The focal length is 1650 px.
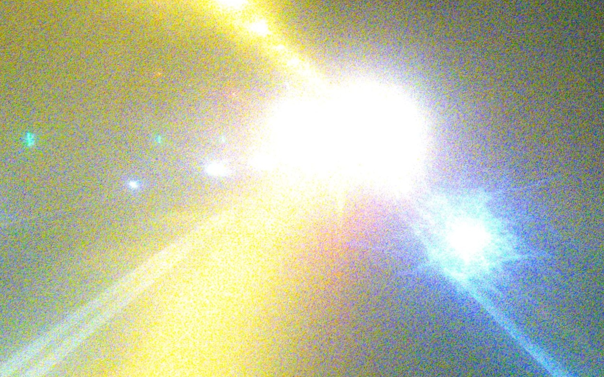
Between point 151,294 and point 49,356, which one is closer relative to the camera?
point 49,356

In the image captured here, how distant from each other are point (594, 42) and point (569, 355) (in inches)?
376

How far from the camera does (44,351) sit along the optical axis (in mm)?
11698

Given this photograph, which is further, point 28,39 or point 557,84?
point 28,39

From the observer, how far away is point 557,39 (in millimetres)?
24203

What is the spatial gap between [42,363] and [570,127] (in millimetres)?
13386

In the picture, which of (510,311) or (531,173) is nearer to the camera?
(510,311)

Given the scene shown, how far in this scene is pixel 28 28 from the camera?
1427 inches

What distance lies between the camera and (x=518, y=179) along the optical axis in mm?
30225

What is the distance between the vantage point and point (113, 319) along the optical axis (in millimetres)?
13762

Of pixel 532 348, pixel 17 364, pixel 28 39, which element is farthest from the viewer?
pixel 28 39

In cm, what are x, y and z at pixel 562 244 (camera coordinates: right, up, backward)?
(340, -73, -2154)

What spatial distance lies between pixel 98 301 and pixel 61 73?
26.6 meters

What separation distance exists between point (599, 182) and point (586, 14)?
7.49 ft

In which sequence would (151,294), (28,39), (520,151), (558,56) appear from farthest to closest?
(28,39)
(520,151)
(558,56)
(151,294)

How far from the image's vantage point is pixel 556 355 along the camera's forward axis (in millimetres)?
11882

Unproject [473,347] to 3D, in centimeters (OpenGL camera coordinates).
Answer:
(128, -118, -1238)

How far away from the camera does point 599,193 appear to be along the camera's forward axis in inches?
787

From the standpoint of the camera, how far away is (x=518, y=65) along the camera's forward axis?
98.9 feet

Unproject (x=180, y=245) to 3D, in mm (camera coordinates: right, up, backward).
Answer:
(-1673, -780, -22780)

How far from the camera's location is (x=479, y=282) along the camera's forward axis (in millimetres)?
17808

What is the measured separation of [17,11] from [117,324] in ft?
71.6

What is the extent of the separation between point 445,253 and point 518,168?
848 cm
